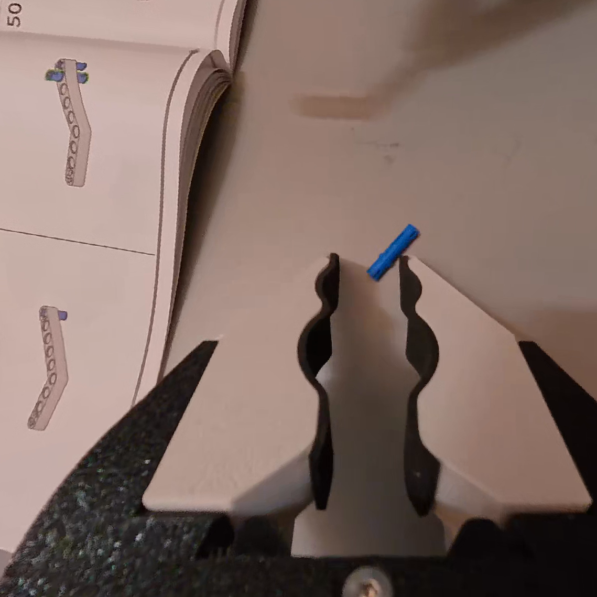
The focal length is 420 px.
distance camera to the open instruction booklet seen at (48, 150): 0.174 m
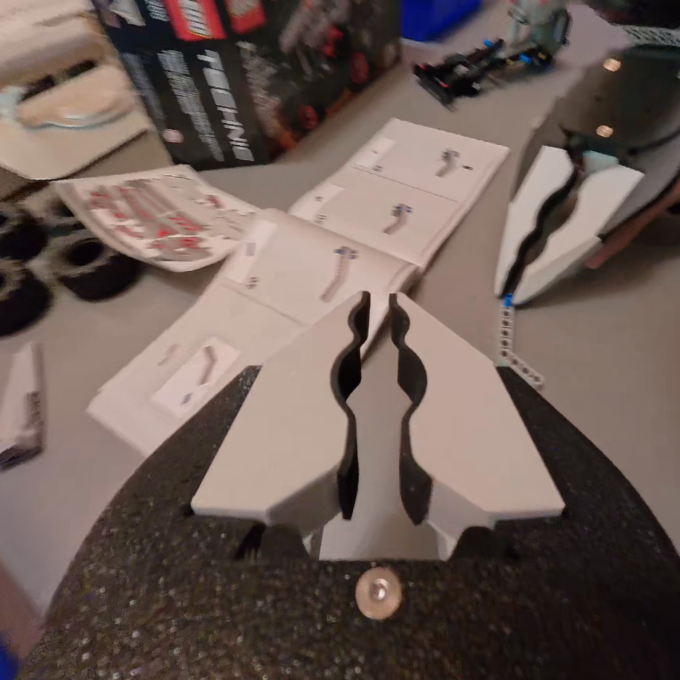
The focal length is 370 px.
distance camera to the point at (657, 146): 0.190 m
